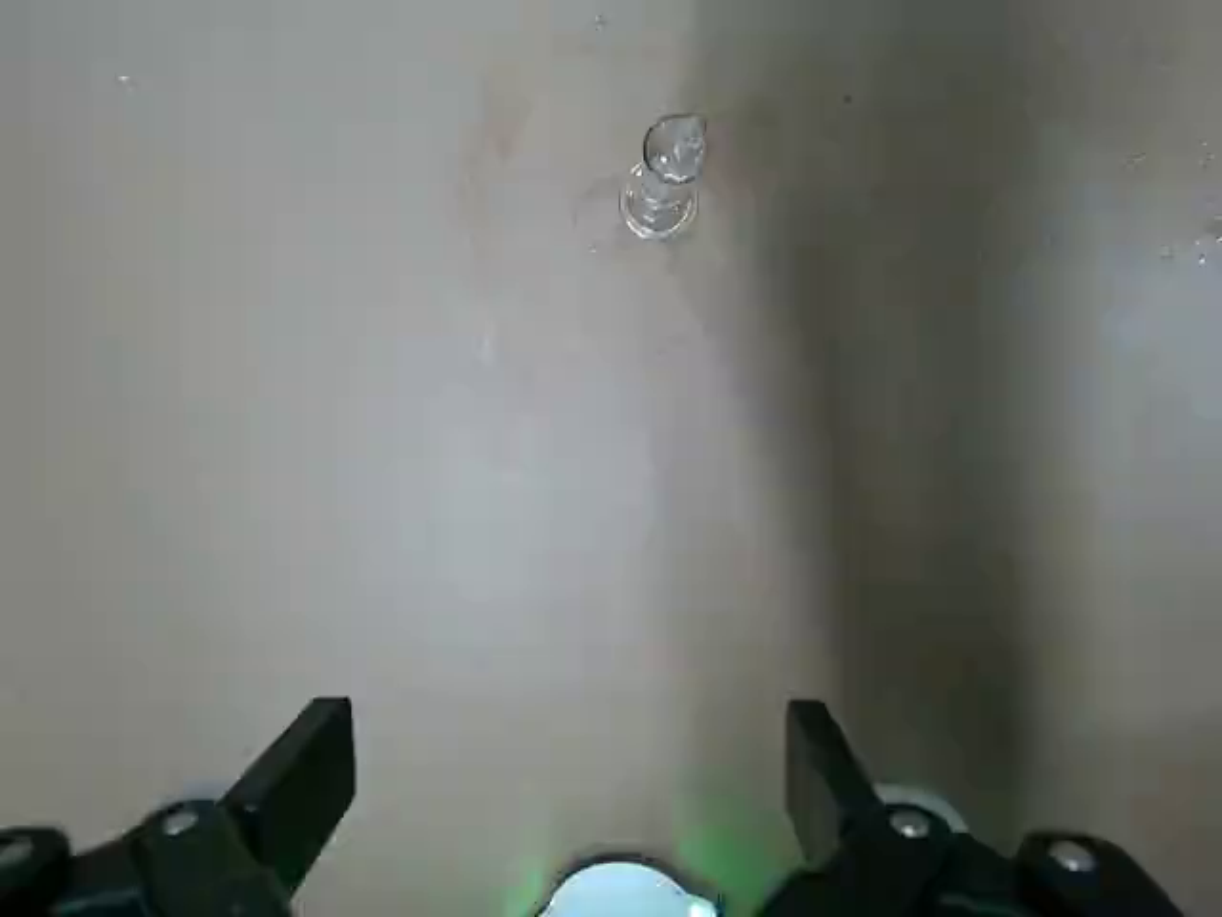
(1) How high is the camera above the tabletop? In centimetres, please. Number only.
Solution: 59.5
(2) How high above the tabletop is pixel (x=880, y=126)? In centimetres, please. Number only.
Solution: 0.0
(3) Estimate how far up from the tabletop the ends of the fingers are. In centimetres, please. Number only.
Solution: 45.8
